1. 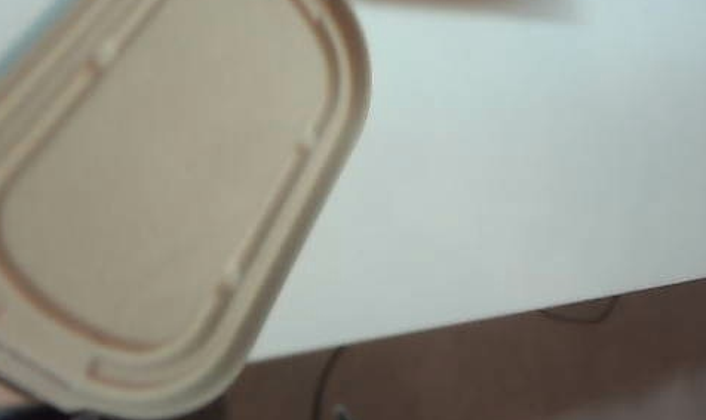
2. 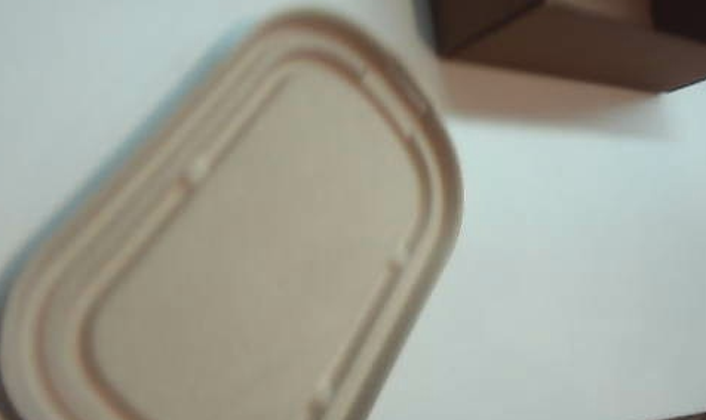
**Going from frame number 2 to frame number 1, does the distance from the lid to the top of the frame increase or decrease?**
decrease

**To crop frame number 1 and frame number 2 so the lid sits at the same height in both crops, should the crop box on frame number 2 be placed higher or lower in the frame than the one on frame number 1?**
lower

